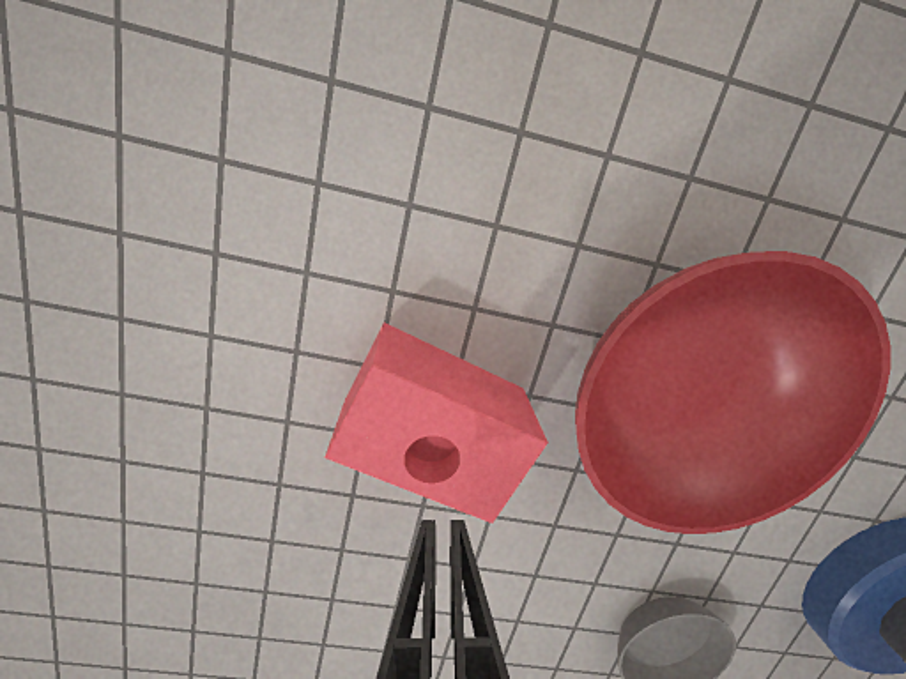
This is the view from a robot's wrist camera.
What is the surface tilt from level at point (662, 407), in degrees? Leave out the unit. 0
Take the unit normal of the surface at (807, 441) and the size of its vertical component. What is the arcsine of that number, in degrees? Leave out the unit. 29
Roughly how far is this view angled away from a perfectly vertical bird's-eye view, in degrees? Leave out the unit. 21
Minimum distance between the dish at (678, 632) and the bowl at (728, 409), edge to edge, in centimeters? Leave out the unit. 7.0
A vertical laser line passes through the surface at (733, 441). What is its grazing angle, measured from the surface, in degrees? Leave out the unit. 55
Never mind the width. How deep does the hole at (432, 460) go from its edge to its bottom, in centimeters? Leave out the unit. 1.2
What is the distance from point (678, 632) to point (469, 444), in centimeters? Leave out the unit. 19.2
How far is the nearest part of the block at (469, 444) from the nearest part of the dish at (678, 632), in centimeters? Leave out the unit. 12.3
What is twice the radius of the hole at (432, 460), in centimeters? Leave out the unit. 1.9
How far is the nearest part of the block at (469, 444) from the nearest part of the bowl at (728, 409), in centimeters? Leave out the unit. 1.2
